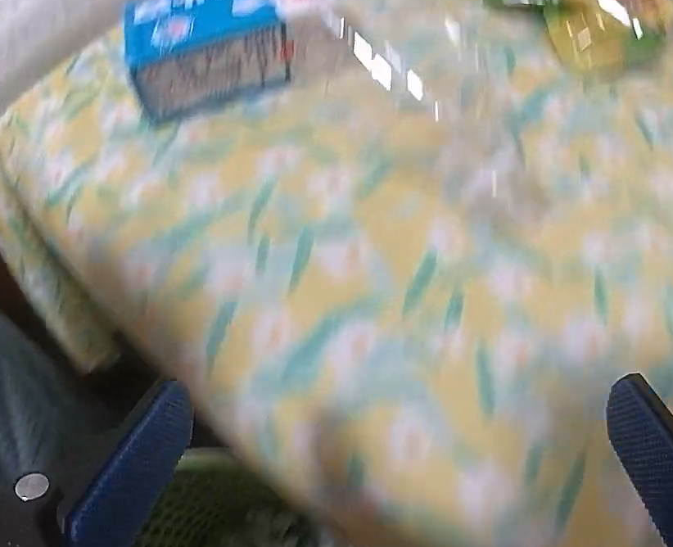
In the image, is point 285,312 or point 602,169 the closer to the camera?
point 285,312

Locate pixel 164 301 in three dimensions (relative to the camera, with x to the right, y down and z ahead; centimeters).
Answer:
(-6.6, 1.1, 18.8)

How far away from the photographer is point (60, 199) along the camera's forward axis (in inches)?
8.67

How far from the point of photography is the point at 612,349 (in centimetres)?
16.4

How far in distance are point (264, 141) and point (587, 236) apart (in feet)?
0.481

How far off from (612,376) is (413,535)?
89 mm

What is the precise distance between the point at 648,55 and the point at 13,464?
44.9 centimetres

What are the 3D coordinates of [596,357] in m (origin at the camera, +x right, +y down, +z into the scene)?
(0.093, 0.032, 0.164)

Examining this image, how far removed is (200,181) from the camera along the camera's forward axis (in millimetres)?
214

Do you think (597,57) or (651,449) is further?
(597,57)

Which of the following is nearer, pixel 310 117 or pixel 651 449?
pixel 651 449

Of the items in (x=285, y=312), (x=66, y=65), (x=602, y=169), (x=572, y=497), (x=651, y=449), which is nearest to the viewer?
(x=651, y=449)

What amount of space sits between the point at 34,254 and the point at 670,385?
1.162 ft

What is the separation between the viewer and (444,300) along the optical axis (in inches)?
7.10

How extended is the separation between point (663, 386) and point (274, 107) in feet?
0.685

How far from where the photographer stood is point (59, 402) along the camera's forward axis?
0.303 meters

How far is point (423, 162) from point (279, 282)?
0.081 meters

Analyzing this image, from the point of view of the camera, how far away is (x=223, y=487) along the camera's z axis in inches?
17.33

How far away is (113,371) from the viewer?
0.394 m

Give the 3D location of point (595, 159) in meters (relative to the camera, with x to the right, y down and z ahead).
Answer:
(0.119, -0.052, 0.208)

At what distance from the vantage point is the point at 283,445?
164 millimetres

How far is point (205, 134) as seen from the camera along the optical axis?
0.227 meters

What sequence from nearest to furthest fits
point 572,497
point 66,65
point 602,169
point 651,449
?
1. point 651,449
2. point 572,497
3. point 602,169
4. point 66,65
